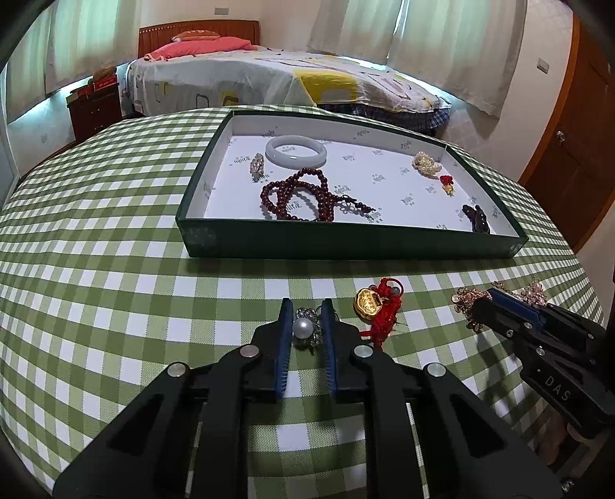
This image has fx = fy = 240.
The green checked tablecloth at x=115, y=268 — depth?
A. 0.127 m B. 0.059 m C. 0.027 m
A.
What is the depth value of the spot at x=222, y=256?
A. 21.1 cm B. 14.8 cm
B.
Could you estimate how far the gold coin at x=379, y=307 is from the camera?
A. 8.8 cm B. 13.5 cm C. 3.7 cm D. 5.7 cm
B.
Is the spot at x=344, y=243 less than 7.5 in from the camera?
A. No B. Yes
B.
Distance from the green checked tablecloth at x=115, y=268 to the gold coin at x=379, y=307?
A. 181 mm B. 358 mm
A.
